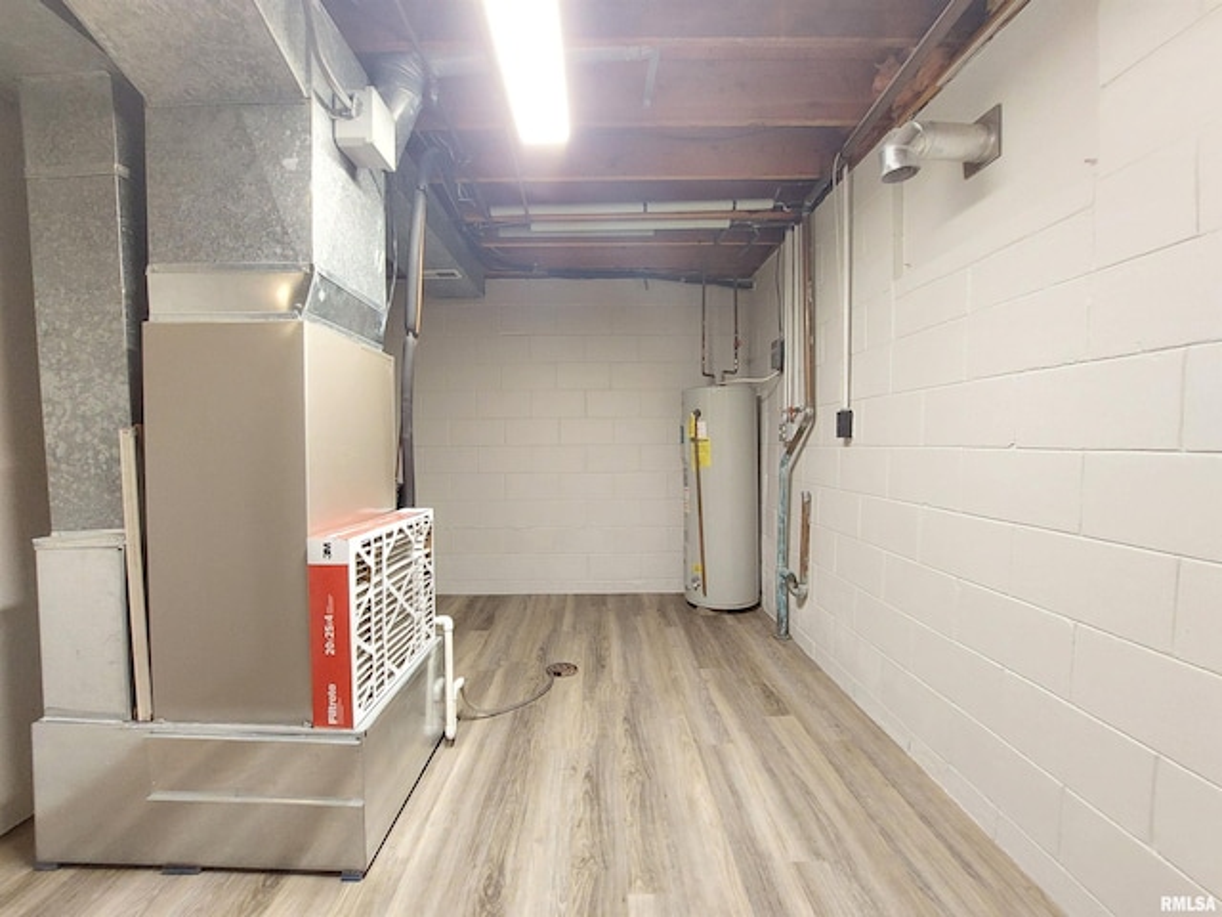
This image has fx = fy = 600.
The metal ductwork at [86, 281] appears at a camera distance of 1.63 m.
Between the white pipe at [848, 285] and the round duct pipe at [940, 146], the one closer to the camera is the round duct pipe.
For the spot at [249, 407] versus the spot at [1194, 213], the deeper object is the spot at [249, 407].
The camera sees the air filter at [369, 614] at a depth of 1.71 m.
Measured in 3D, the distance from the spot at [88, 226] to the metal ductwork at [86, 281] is 0.15 m.
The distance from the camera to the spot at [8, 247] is 1.78 m.
